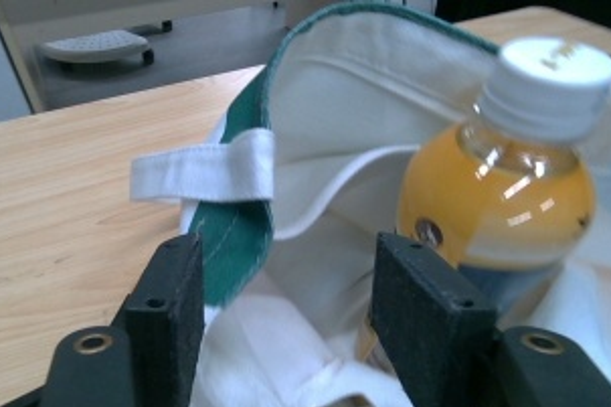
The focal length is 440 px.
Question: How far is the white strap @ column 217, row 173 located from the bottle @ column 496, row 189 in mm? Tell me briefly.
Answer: 95 mm or so.

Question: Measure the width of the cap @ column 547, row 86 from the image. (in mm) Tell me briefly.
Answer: Approximately 29 mm.

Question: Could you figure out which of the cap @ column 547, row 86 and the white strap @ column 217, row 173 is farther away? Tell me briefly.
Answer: The white strap, I'd say.

